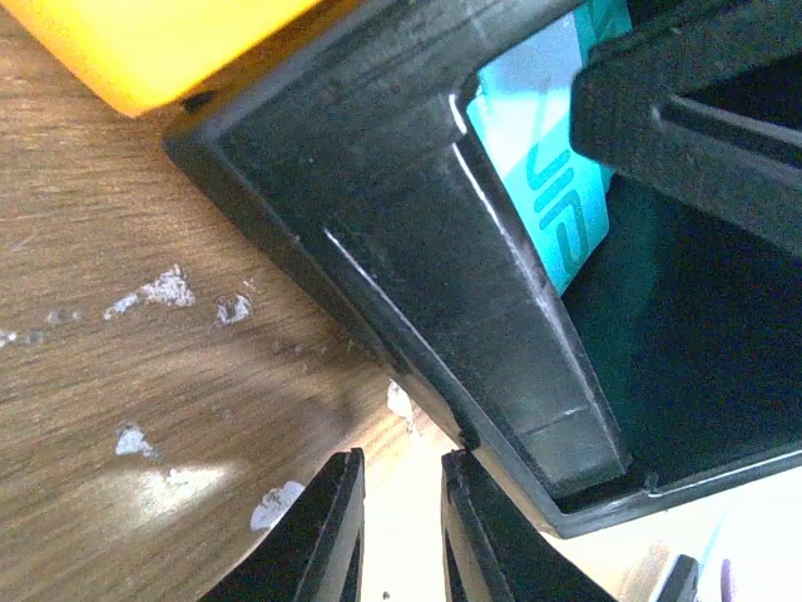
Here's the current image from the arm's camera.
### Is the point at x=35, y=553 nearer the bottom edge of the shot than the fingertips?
Yes.

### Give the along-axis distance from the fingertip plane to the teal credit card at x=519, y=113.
Approx. 53 mm.

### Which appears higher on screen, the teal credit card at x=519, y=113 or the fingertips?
In the photo, the teal credit card at x=519, y=113 appears higher than the fingertips.

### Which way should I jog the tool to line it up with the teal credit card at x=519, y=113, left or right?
I'd say right.

